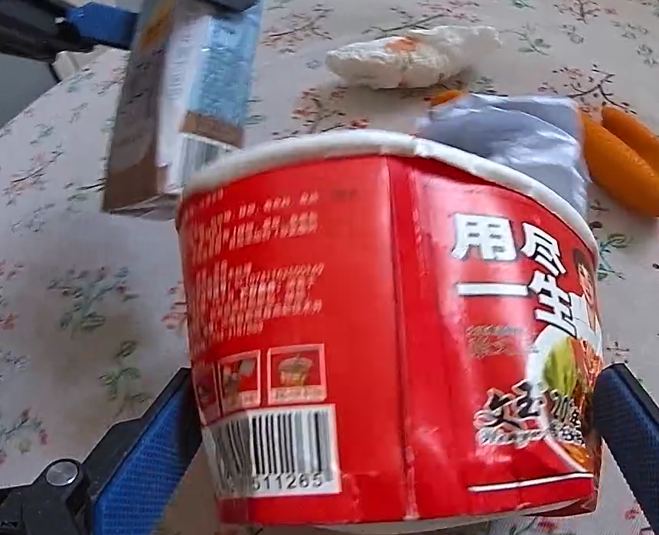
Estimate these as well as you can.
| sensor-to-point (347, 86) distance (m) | 0.262 |
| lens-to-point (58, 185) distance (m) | 0.267 |
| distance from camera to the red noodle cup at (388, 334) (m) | 0.082 |
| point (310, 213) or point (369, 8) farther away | point (369, 8) |
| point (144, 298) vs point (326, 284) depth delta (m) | 0.118 |
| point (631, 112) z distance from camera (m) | 0.208 |
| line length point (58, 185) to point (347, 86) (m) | 0.195 |
